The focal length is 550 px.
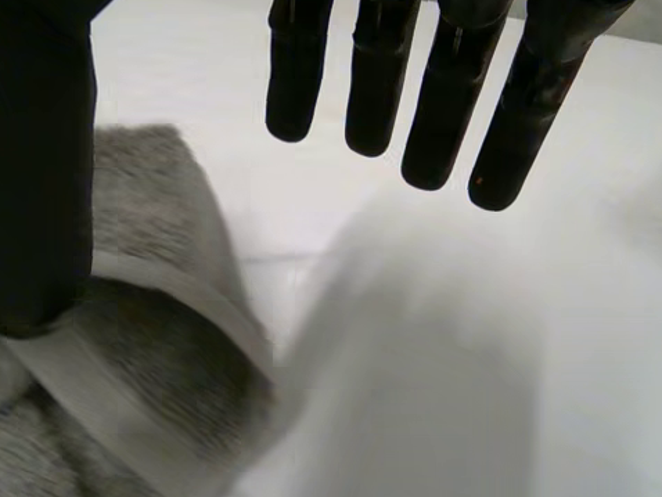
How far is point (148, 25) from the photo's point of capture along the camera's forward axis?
47.8 cm

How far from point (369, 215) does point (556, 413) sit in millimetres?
129

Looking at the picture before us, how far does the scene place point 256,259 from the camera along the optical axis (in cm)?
24.7

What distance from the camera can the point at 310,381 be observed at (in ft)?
0.65

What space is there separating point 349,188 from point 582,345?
0.14 metres

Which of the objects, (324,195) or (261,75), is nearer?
(324,195)

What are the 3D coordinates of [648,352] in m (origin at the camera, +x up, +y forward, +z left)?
(-0.042, 0.227, -0.128)

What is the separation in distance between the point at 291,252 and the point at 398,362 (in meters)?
0.07

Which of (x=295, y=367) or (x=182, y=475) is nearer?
(x=182, y=475)

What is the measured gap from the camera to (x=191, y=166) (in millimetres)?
294

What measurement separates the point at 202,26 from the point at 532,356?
0.41 meters

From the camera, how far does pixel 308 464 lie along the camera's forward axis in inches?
6.77

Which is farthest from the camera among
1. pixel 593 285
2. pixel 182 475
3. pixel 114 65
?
pixel 114 65

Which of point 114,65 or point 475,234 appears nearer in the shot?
point 475,234

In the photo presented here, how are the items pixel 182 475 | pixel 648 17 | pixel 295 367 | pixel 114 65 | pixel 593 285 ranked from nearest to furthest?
pixel 182 475 < pixel 295 367 < pixel 593 285 < pixel 114 65 < pixel 648 17

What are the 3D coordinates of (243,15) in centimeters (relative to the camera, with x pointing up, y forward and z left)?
(22.2, 52.4, 8.4)

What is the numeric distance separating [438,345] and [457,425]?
0.120ft

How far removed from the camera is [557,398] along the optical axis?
204 millimetres

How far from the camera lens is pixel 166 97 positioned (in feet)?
1.20

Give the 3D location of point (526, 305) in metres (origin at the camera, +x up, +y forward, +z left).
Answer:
(-0.025, 0.242, -0.085)

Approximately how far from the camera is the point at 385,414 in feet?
0.62

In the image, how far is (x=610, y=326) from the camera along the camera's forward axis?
0.24 metres

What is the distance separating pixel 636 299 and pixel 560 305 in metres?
0.04
